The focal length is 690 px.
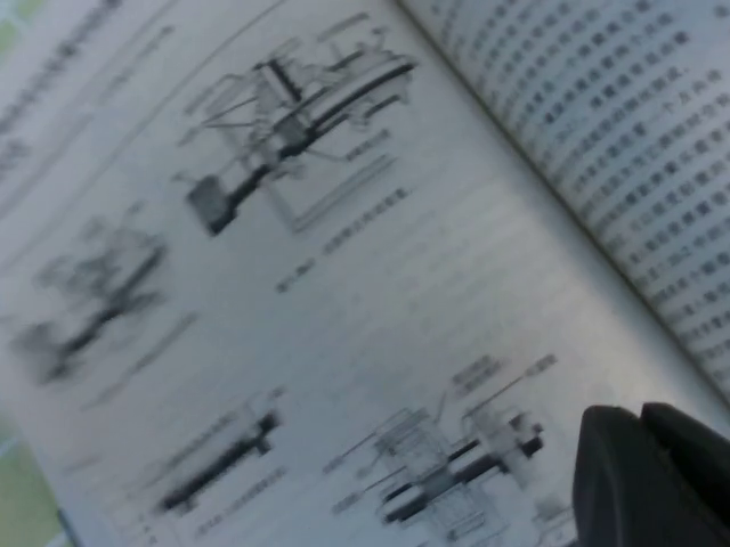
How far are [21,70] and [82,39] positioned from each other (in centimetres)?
3.0

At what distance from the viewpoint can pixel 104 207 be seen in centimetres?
23.4

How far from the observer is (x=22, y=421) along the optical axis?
0.847ft

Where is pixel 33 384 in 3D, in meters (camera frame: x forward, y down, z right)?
(0.248, 0.037, -0.117)

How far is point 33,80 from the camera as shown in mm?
256

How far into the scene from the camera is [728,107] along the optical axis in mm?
161

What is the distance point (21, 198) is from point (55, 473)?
101mm

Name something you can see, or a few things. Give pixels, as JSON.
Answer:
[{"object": "page", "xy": [286, 343]}]

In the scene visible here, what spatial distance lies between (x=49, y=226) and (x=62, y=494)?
0.315 ft

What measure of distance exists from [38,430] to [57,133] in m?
0.108

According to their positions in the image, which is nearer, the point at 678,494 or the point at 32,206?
the point at 678,494

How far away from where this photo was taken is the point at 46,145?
251 mm

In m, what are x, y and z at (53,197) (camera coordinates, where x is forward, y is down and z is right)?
(0.246, -0.030, -0.109)

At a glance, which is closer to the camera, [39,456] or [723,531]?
[723,531]

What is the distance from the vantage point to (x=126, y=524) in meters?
0.229

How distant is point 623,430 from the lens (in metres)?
0.099

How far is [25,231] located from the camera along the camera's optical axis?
0.251 m
